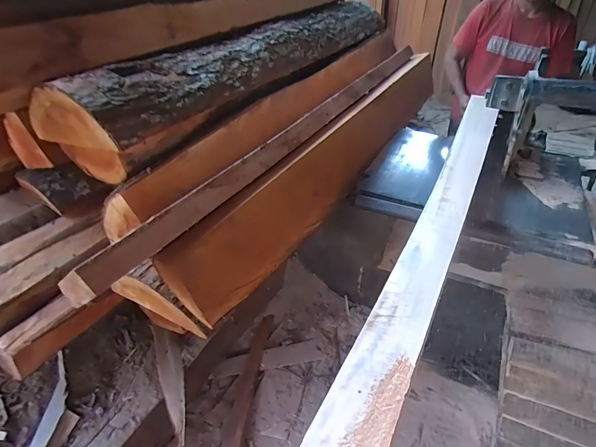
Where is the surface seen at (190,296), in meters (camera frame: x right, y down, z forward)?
(-0.253, 0.174, 0.864)

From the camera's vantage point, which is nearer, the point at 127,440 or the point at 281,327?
the point at 127,440

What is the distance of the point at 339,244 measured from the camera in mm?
1610

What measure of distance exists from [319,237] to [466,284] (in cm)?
65.1

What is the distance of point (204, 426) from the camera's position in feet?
4.434

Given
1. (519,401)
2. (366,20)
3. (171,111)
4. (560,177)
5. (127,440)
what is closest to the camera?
(171,111)

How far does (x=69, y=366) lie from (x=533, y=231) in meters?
1.574

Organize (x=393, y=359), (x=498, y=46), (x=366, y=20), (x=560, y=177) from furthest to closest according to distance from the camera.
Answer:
(x=366, y=20) → (x=498, y=46) → (x=560, y=177) → (x=393, y=359)

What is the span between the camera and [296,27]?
151.3 cm

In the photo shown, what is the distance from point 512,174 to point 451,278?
1.595 feet

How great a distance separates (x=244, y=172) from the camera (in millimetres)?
983

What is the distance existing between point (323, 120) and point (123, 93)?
64.8 centimetres

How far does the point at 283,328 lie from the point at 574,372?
3.563ft

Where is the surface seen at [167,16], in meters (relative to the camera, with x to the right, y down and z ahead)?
(-0.395, -0.629, 1.101)

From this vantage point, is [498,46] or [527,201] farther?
[498,46]

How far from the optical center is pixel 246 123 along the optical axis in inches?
46.26

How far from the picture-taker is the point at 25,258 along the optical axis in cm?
112.5

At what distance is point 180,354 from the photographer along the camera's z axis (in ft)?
4.225

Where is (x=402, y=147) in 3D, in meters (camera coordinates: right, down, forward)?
(0.488, -0.356, 1.660)

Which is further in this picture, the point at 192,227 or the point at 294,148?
the point at 294,148

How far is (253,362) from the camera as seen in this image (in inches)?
58.91

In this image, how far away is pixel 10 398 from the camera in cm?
116.6

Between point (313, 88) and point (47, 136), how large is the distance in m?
0.938
